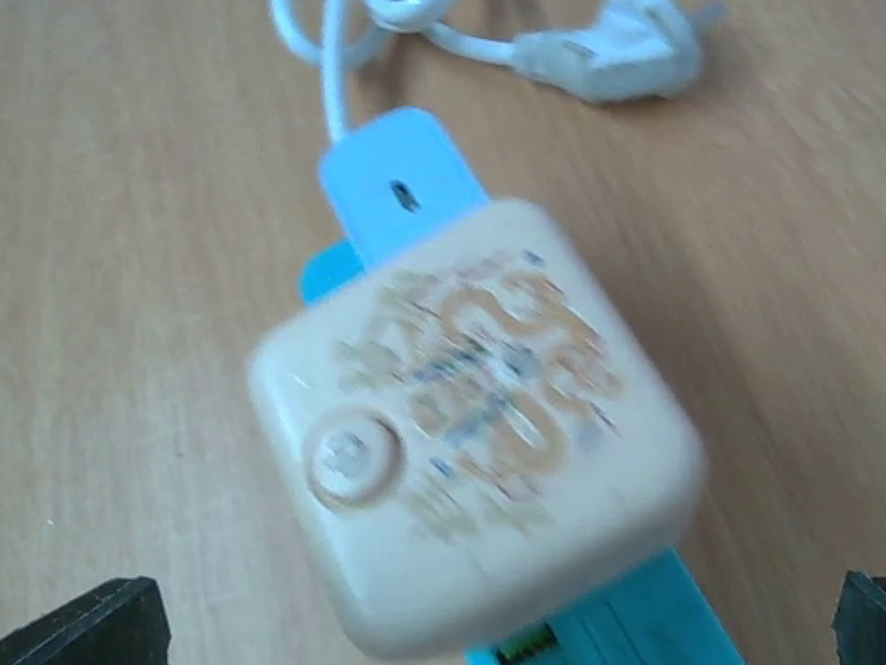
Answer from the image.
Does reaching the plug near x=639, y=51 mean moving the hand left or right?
Right, judging by the image.

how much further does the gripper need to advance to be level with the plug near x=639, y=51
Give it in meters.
Around 0.154 m forward.

